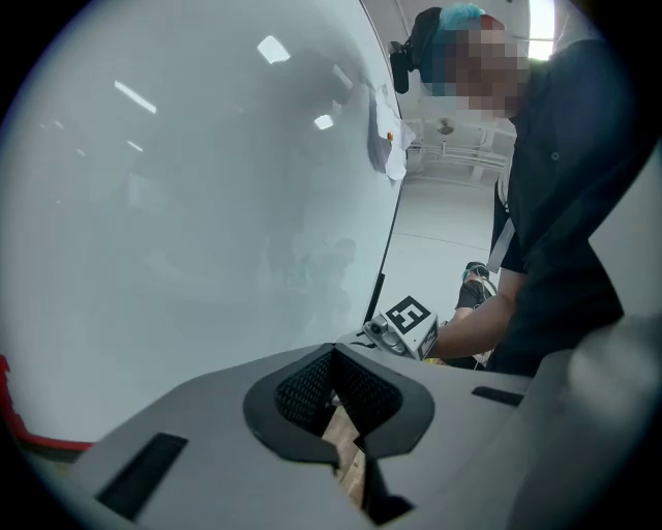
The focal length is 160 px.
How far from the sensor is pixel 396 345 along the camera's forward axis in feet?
0.644

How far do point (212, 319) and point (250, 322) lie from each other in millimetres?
38

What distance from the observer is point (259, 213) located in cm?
11.9

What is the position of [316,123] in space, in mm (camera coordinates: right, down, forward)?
(-18, -158, 140)

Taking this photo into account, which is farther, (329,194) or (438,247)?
(438,247)

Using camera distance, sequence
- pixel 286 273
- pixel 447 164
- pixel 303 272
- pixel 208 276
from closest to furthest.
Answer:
1. pixel 208 276
2. pixel 286 273
3. pixel 303 272
4. pixel 447 164

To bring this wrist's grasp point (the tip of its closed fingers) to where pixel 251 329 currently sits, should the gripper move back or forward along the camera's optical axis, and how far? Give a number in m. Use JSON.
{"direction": "forward", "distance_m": 0.026}

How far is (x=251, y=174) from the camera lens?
104mm

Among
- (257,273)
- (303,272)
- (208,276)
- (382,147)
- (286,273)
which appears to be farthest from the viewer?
(382,147)

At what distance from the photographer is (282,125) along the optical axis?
0.110 m

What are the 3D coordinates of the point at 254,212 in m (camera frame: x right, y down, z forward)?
(-0.062, -0.042, 0.116)

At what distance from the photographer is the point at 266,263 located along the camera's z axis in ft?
0.451

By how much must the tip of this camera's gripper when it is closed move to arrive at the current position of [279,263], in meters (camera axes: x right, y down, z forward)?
(-0.060, -0.055, 0.041)

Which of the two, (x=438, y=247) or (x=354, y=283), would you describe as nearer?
(x=354, y=283)

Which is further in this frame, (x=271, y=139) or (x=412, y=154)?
(x=412, y=154)

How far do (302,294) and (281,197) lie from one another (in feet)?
0.382

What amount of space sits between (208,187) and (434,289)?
2.059 meters

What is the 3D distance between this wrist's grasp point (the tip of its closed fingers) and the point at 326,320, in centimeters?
15.9

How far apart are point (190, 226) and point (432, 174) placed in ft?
9.142

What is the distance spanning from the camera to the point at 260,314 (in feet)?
0.465

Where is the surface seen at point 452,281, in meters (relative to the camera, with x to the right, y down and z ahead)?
(1.428, 0.193, 1.574)

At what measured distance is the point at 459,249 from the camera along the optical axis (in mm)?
1628

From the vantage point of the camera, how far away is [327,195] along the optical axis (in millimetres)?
190

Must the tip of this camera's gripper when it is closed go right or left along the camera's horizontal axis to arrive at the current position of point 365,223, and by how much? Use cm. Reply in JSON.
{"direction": "right", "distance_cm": 6.3}

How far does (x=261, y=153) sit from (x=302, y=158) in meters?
0.049

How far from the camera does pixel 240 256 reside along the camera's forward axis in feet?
0.375

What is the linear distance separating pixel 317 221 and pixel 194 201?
0.130m
